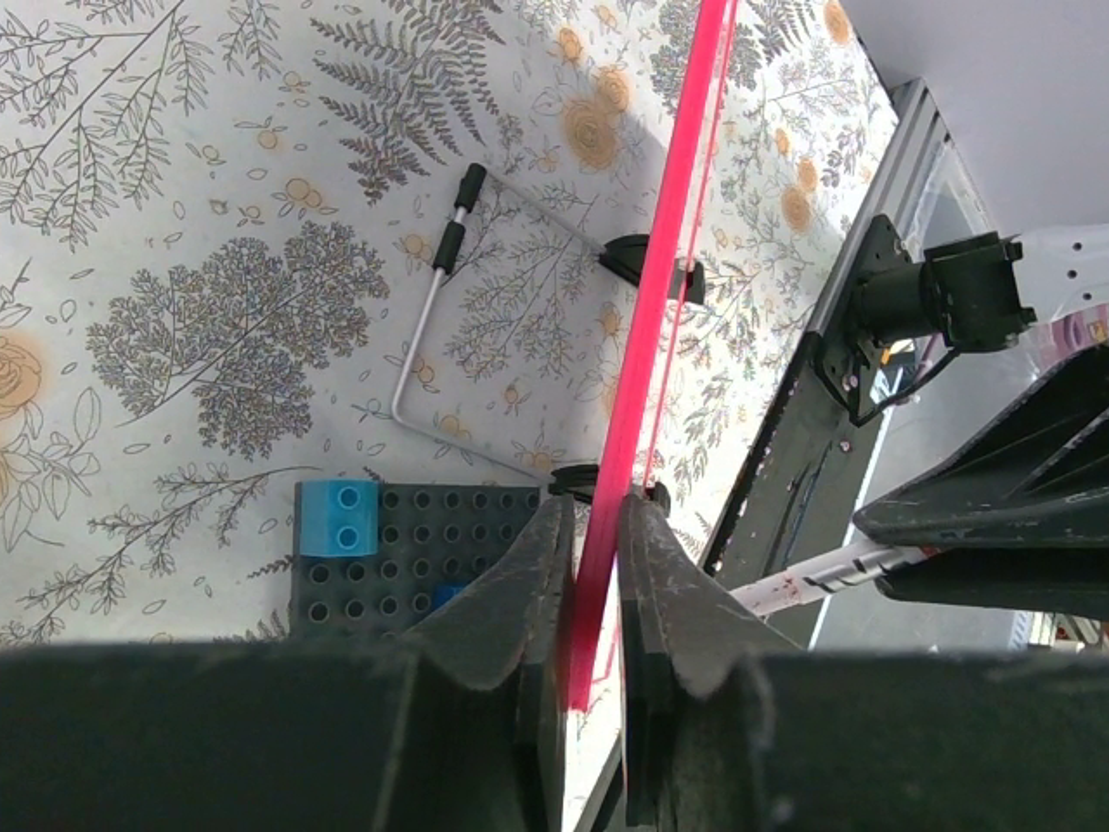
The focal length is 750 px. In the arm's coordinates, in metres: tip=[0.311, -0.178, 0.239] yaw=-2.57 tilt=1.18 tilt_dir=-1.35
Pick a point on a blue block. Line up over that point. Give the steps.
Blue block: at (333, 503)
Spot straight below the gripper: (264, 537)
Gap right in the picture ≈ 0.019 m
Gap up in the picture ≈ 0.014 m
Picture right, in the arm's axes = (cos(yaw), sin(yaw)) = (cos(-2.57), sin(-2.57)) = (-0.841, -0.541)
Picture up, in the arm's axes = (-sin(yaw), cos(yaw)) = (0.541, -0.841)
Move = gap right · picture right + gap up · picture up = 0.019 · (-0.841, -0.541) + 0.014 · (0.541, -0.841) = (-0.008, -0.022) m
Goal = tip + move = (0.311, -0.178) + (-0.008, -0.022) = (0.303, -0.200) m
Length of the move = √((-0.008)² + (-0.022)²) = 0.023 m
Lined up before the move (within 0.02 m)? 0.023 ≥ 0.02, so no
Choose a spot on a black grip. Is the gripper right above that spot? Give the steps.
Black grip: at (472, 182)
Spot straight below the gripper: (264, 537)
Gap right in the picture ≈ 0.085 m
Gap up in the picture ≈ 0.189 m
Picture right, in the arm's axes = (cos(yaw), sin(yaw)) = (cos(-2.57), sin(-2.57)) = (-0.841, -0.541)
Picture up, in the arm's axes = (-sin(yaw), cos(yaw)) = (0.541, -0.841)
Move = gap right · picture right + gap up · picture up = 0.085 · (-0.841, -0.541) + 0.189 · (0.541, -0.841) = (0.031, -0.205) m
Goal = tip + move = (0.311, -0.178) + (0.031, -0.205) = (0.342, -0.383) m
Length of the move = √(0.031² + (-0.205)²) = 0.207 m
Lined up (within 0.02 m)? 0.207 ≥ 0.02, so no
